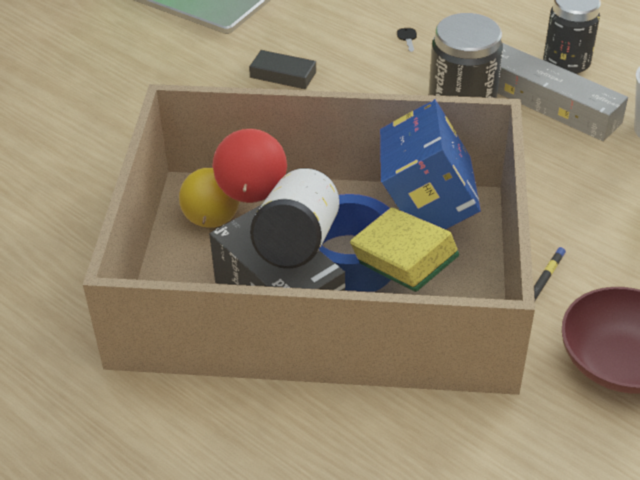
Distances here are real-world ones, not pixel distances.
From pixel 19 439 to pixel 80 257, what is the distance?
0.235 metres

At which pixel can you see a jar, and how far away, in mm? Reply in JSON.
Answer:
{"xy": [572, 34], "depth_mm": 1345}

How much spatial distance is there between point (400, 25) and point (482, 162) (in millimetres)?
341

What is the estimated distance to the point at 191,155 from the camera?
1246 millimetres

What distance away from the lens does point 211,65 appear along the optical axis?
142.0cm

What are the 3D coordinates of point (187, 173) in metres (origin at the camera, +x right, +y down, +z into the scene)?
(-0.153, -0.077, 1.264)

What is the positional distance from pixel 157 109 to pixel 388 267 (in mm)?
335

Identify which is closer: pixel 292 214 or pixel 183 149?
pixel 292 214

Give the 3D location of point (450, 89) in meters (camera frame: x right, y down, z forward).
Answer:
(0.154, -0.177, 1.293)

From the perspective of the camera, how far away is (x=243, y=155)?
3.625 ft

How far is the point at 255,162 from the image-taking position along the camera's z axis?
3.624 ft

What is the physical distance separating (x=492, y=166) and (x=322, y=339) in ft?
1.098

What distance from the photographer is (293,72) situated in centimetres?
137.3

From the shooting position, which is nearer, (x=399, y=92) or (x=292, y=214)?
(x=292, y=214)

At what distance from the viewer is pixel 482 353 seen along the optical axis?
997mm

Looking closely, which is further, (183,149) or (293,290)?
(183,149)

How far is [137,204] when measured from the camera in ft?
3.696

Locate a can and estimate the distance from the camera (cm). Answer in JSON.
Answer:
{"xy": [295, 219], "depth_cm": 98.1}

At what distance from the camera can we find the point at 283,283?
1.038 m
